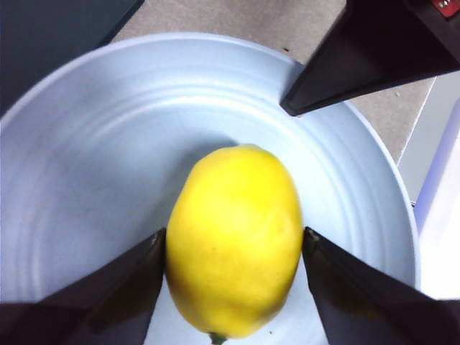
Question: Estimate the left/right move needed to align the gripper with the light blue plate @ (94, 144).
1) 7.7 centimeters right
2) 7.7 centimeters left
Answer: 2

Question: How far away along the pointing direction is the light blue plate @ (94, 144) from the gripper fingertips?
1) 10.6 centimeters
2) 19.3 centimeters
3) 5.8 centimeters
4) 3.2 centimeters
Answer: 3

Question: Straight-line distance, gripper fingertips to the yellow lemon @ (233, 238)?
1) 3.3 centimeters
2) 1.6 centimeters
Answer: 1

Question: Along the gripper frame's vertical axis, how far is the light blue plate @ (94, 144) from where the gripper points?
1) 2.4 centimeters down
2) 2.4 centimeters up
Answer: 2

